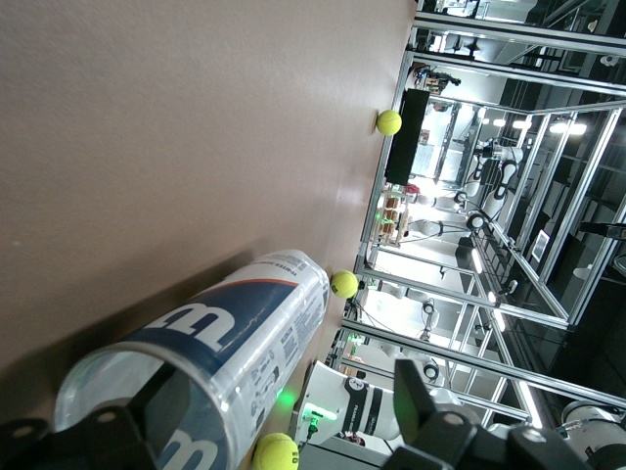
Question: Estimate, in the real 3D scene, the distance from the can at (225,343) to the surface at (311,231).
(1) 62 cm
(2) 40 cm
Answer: 2

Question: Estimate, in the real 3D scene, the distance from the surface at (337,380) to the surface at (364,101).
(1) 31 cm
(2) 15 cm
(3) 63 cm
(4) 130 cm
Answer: 3

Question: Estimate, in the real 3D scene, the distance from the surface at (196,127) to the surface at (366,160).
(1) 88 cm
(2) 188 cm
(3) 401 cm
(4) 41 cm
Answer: 1

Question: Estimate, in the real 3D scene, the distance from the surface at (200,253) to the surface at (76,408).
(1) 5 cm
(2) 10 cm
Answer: 2

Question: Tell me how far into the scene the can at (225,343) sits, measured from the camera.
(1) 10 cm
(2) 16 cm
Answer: 2

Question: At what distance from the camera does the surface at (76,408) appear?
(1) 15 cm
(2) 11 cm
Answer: 1

